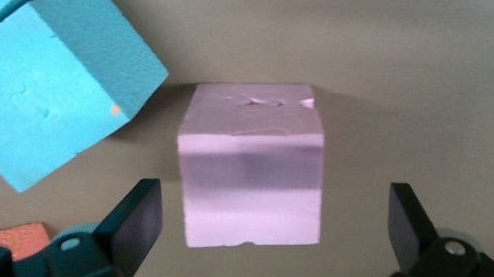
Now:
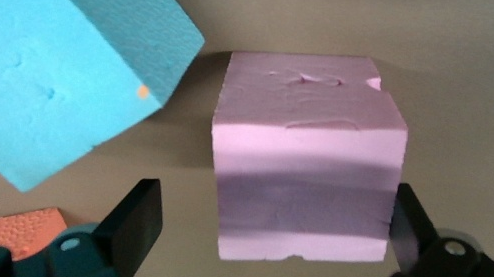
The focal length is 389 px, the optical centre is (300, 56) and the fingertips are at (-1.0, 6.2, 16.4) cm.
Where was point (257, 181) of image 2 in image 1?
[214, 179]
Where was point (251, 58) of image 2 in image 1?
[213, 87]
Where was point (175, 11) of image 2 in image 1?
[144, 51]
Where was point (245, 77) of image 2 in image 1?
[206, 101]
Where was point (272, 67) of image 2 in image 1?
[228, 94]
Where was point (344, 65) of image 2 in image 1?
[286, 90]
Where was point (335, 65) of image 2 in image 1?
[279, 91]
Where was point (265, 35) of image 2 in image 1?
[221, 69]
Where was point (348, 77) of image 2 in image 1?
[288, 99]
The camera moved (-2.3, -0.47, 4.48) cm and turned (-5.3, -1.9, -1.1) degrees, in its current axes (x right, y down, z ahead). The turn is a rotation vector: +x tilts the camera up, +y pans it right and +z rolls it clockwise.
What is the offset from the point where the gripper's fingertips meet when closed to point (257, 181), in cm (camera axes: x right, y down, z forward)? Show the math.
Match in image 1: (214, 179)
Lens distortion: small
Corrected for the turn = (214, 179) rotated by (5.3, 1.9, 1.1) degrees = (227, 138)
Parallax in y = 138 - 181 = -43 px
Pixels from centre = 138 - 56 = 82 px
Depth = (focal length * move down - pixels from centre * move ahead) / parallax = (389 * (-0.47) - 82 * 4.48) / (-43) = (-182.83 - 367.36) / (-43) = -550.19 / (-43) = 12.8 cm
Right of the camera = (x - centre x) * depth / focal length = (257 - 300) * 12.8 / 389 = -1.4 cm
Down from the camera = (y - centre y) * depth / focal length = (181 - 56) * 12.8 / 389 = 4.1 cm
Offset = (right, down, depth) - fingertips = (-1.4, 4.1, 12.8) - (-1.0, 6.2, 16.4) = (-0.4, -2.1, -3.6) cm
Between the fingers? no
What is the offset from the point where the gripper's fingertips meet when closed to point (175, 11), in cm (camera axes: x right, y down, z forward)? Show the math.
Match in image 1: (144, 51)
Lens distortion: small
Corrected for the turn = (144, 51) rotated by (5.3, 1.9, 1.1) degrees = (158, 12)
Parallax in x = 158 - 175 = -17 px
Pixels from centre = 158 - 300 = -142 px
Depth = (focal length * move right - pixels from centre * move ahead) / parallax = (389 * (-2.3) - (-142) * 4.48) / (-17) = (-894.7 - (-636.16)) / (-17) = -258.54 / (-17) = 15.2 cm
Right of the camera = (x - centre x) * depth / focal length = (175 - 300) * 15.2 / 389 = -4.9 cm
Down from the camera = (y - centre y) * depth / focal length = (11 - 56) * 15.2 / 389 = -1.8 cm
Offset = (right, down, depth) - fingertips = (-4.9, -1.8, 15.2) - (-1.0, 6.2, 16.4) = (-3.9, -8.0, -1.2) cm
Between the fingers? no
